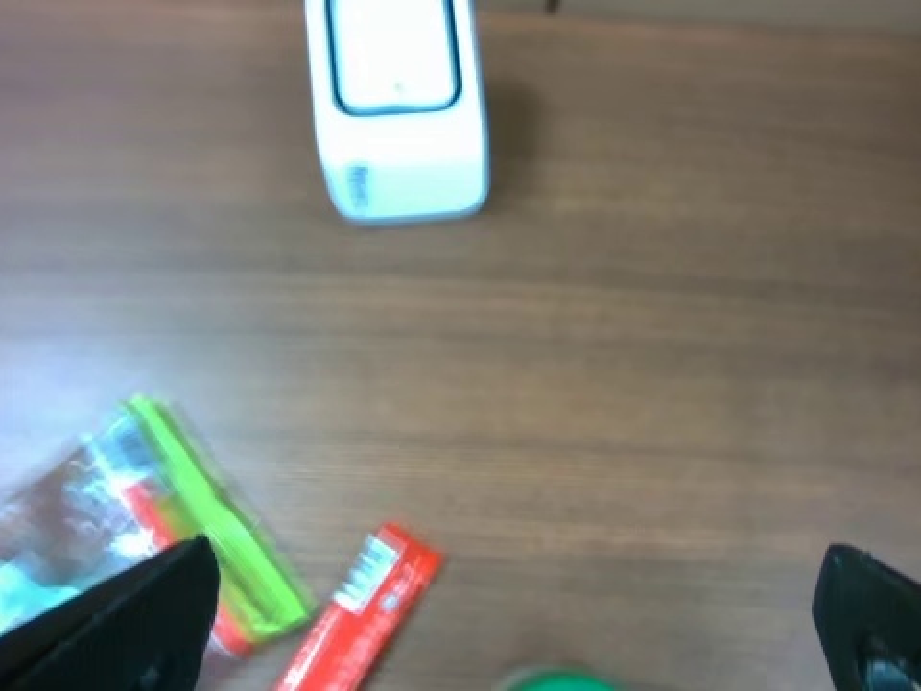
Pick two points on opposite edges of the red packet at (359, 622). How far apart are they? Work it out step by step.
Physical size ~ 3.0 cm
Edges: (331, 604), (386, 641)
Size in pixels = sqrt((386 - 331)**2 + (641 - 604)**2) = 66 px
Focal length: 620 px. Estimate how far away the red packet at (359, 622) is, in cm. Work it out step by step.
Depth = focal length * physical size / size in pixels = 620 * 3.0 / 66 = 28.2 cm
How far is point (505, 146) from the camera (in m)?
0.412
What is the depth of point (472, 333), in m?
0.353
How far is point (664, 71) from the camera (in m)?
0.449
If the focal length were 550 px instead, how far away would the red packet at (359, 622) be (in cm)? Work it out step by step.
Depth = focal length * physical size / size in pixels = 550 * 3.0 / 66 = 25.0 cm
